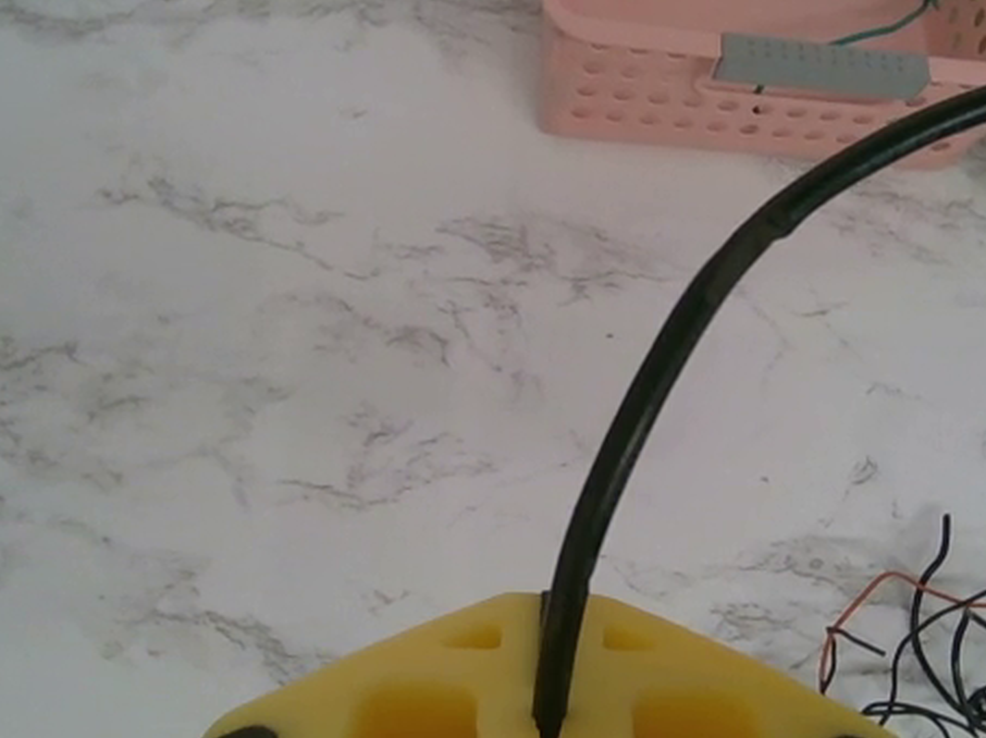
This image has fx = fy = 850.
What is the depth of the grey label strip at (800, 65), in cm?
32.1
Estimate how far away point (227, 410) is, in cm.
32.7
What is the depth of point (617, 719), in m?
0.067
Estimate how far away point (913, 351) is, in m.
0.368
